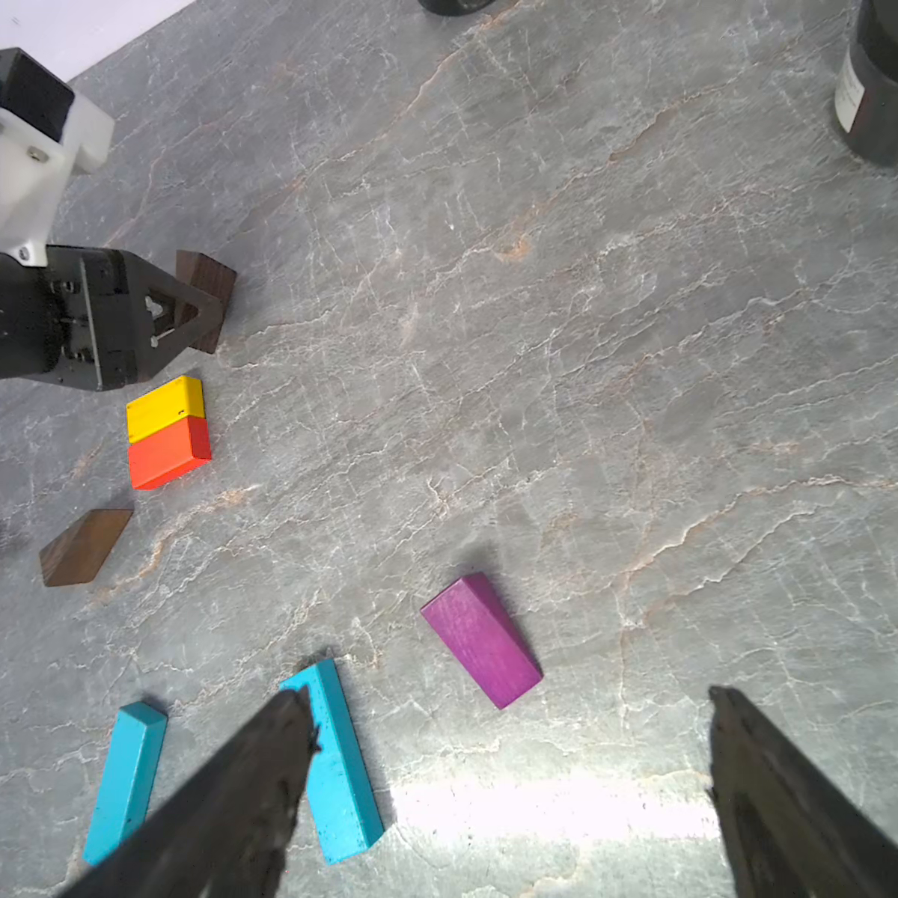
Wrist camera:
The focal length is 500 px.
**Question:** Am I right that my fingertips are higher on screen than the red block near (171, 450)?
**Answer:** No.

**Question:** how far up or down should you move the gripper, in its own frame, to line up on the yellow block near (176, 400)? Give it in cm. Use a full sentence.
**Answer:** For the arm to point straight at the yellow block near (176, 400), its up/down shift in the tool frame is 4.7 centimeters down.

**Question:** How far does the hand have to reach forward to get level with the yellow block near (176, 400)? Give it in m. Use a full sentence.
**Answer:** For the fingertips to be even with the yellow block near (176, 400), the arm must advance 0.263 meters.

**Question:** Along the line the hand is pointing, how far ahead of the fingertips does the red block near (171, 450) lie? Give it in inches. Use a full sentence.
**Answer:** The axial distance from the jaws to the red block near (171, 450) is 9.5 inches.

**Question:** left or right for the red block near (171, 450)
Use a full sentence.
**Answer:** Compared with the jaws, the red block near (171, 450) is off to the left.

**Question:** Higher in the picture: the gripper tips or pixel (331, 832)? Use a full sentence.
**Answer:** The gripper tips are higher in the picture.

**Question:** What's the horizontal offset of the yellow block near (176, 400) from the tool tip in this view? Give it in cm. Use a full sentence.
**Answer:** For the fingers to line up with the yellow block near (176, 400), the hand should shift 22.9 centimeters to the left.

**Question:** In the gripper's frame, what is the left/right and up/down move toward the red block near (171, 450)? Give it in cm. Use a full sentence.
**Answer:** To line the gripper up with the red block near (171, 450) in its own frame, it should move 22.9 centimeters to the left and 7.4 centimeters down.

